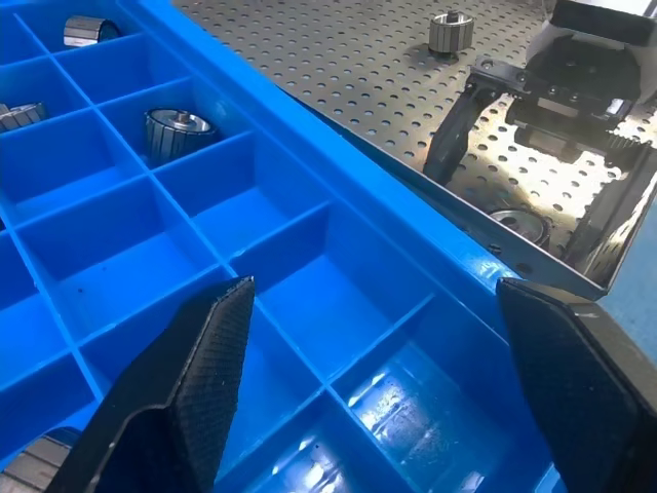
the spot at column 395, row 191 distance to camera: 5.9 inches
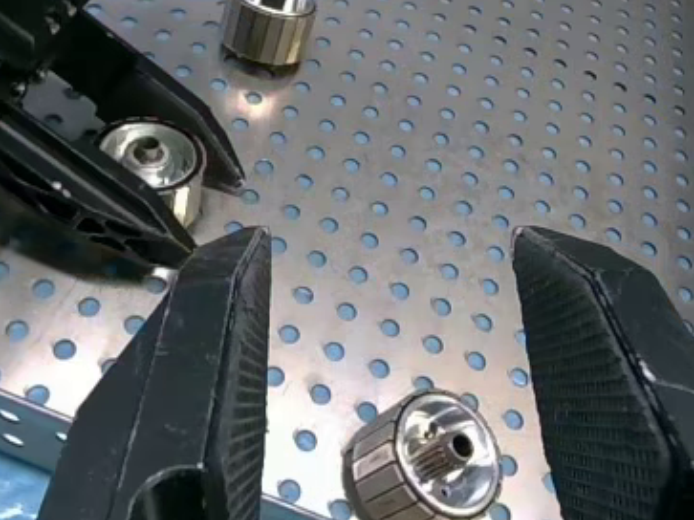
the spot at column 392, row 480 distance to camera: 7.9 inches
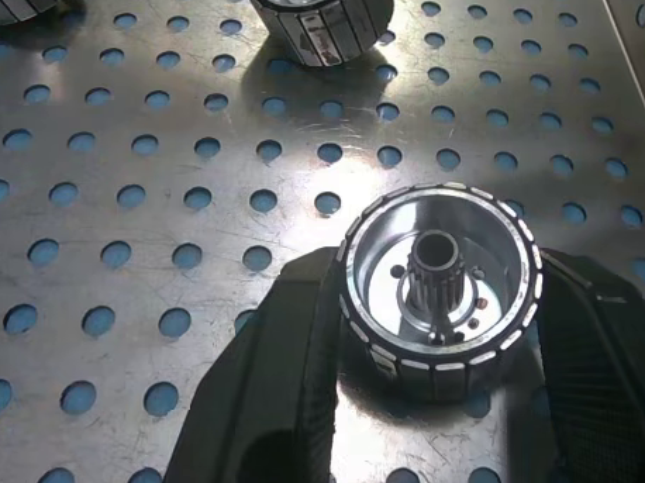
the spot at column 140, row 13 distance to camera: 6.3 inches
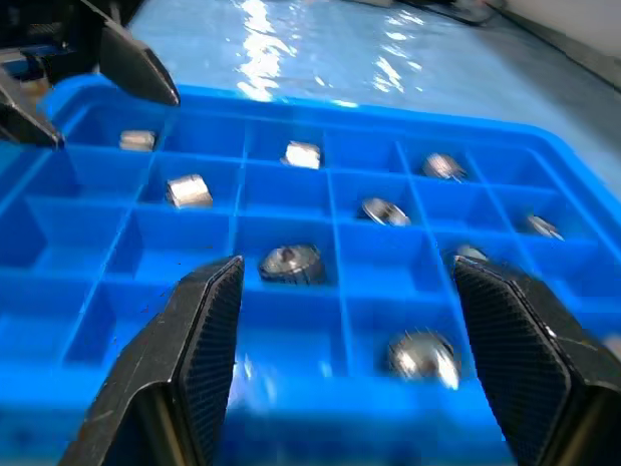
the spot at column 501, row 337 distance to camera: 3.1 inches
